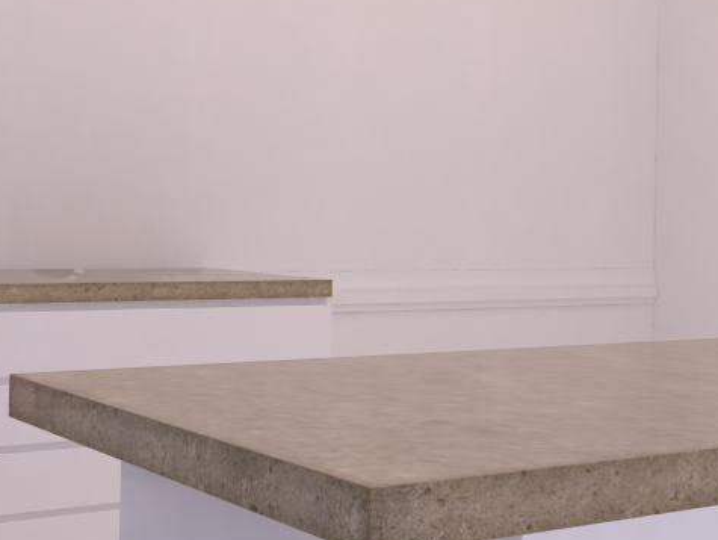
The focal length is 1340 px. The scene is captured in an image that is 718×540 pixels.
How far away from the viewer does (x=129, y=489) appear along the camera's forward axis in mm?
1473

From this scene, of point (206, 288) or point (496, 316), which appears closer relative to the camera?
point (206, 288)

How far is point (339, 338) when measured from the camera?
14.4 ft

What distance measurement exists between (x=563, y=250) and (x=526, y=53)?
73cm

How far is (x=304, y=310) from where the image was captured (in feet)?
11.4

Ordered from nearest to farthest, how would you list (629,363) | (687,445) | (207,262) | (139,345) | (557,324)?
(687,445) < (629,363) < (139,345) < (207,262) < (557,324)

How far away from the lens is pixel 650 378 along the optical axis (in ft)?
4.96

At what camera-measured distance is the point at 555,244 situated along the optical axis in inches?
194

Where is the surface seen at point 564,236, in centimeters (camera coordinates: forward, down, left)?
(495, -12, -75)

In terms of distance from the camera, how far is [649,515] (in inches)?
40.5

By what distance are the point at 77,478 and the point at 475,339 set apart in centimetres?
193

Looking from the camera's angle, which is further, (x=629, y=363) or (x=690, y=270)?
(x=690, y=270)

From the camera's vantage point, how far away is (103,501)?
3.17m

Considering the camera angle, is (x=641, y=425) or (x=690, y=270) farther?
(x=690, y=270)

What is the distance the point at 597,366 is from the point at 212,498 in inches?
21.0

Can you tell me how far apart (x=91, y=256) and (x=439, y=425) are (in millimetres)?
2865

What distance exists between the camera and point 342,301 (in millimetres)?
4361

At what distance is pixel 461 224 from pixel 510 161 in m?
0.31

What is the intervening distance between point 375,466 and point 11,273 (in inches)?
106

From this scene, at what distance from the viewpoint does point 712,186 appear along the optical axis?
4.98 meters

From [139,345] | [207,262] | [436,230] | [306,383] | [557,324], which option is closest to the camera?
[306,383]

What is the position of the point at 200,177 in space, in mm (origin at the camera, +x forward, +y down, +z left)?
(4064, -281, 484)

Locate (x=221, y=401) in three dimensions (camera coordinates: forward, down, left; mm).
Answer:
(1248, 122, 128)
